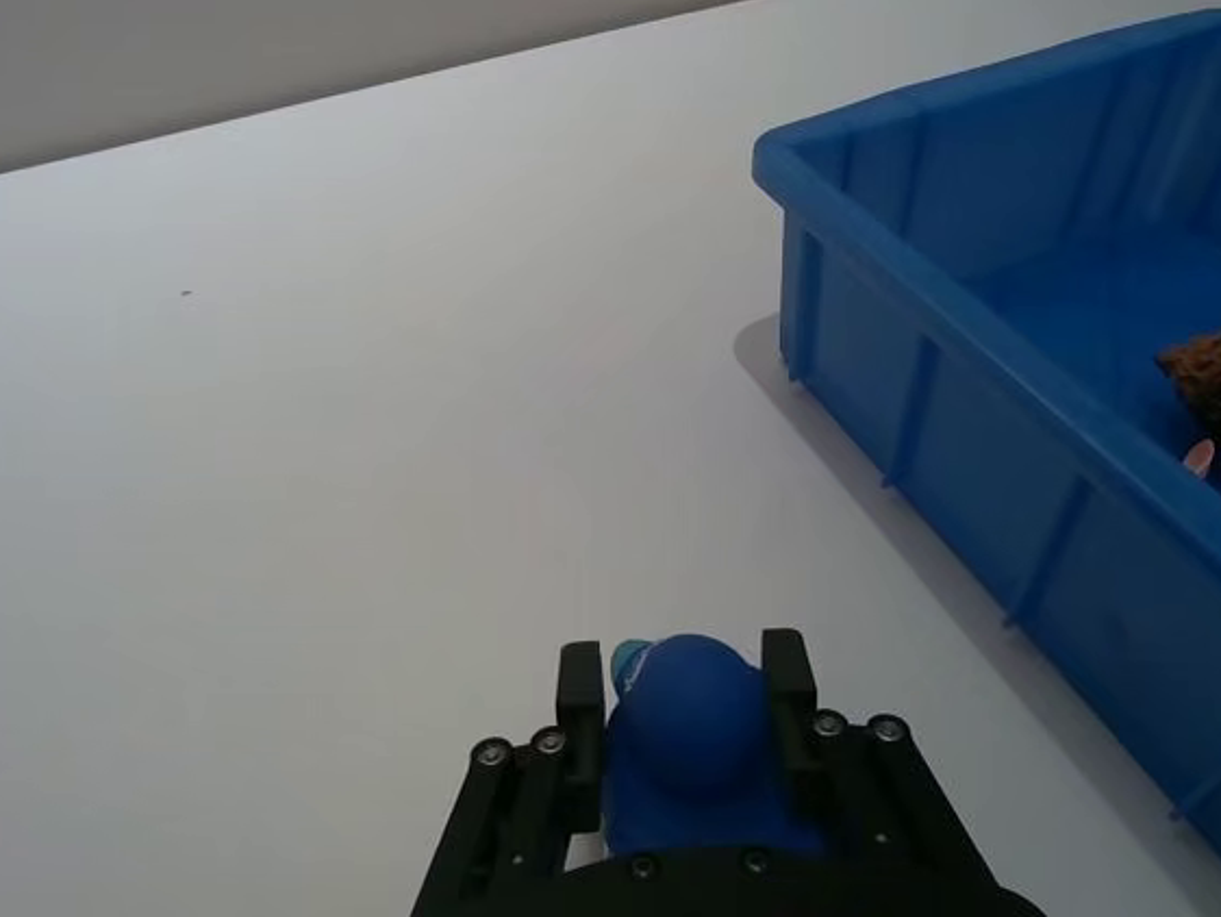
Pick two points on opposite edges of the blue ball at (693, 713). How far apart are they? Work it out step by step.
Real size ≈ 2.7 cm
Opposite edges: (693, 635), (693, 796)
Size in the image = 796 - 635 = 161 px
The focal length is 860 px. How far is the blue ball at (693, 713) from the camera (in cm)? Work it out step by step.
Depth = focal length · real size / size in the image = 860 · 2.7 / 161 = 14.4 cm
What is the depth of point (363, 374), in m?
0.255
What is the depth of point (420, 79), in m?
0.401
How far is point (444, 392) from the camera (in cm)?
25.1
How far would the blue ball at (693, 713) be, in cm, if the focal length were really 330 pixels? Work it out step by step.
Depth = focal length · real size / size in the image = 330 · 2.7 / 161 = 5.5 cm
